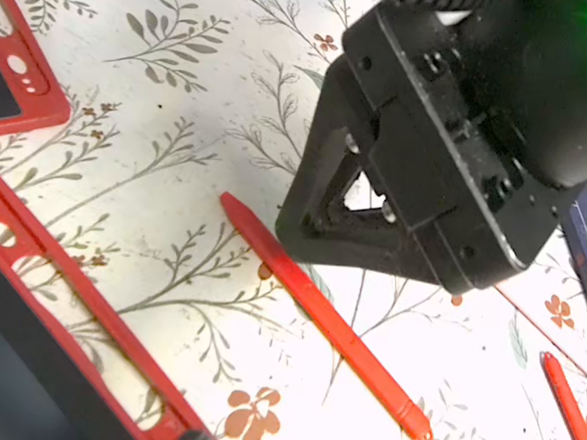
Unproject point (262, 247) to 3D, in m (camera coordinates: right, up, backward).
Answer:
(-0.009, -0.009, -0.236)

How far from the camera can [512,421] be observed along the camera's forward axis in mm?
238

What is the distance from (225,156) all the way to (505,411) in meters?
0.149

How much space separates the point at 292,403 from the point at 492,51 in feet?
0.422

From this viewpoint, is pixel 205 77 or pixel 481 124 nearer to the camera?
pixel 481 124

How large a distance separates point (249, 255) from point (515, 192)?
0.122 metres

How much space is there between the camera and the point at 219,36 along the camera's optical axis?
0.293 m

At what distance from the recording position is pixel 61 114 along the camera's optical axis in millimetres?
232

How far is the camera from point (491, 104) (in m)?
0.136

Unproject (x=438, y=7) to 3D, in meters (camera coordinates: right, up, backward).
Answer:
(0.029, 0.040, -0.112)

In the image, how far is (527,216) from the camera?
0.437ft

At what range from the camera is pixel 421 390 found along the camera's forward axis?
9.07 inches

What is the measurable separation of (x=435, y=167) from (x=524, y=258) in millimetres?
27

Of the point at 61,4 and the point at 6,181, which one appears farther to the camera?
the point at 61,4

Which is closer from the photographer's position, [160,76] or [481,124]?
[481,124]

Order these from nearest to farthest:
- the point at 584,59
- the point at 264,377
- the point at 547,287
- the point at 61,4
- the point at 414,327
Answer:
1. the point at 584,59
2. the point at 264,377
3. the point at 414,327
4. the point at 61,4
5. the point at 547,287

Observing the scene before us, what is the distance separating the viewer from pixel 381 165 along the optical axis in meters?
0.134

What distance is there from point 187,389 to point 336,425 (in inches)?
1.94

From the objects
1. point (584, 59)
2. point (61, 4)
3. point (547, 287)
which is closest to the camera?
point (584, 59)

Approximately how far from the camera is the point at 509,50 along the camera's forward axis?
0.130 meters

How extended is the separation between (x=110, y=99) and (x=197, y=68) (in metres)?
0.043

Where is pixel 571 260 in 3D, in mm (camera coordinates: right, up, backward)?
(153, -22, -308)

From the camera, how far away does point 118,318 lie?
20.1 cm
